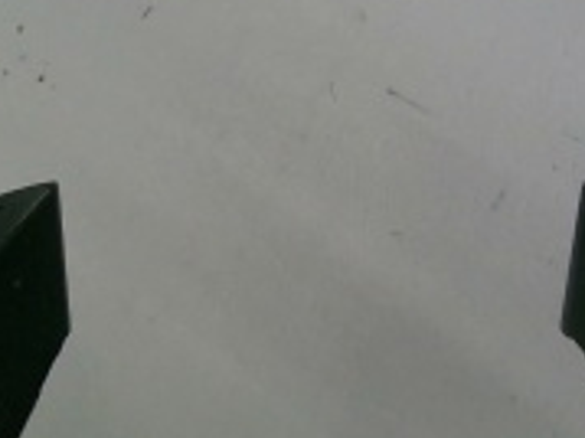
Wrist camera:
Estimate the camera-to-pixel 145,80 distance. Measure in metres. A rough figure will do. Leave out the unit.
0.22
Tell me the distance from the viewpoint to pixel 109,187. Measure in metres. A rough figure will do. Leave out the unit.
0.22
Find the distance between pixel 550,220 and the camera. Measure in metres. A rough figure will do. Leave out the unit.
0.20
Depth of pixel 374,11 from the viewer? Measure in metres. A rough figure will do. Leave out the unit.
0.22
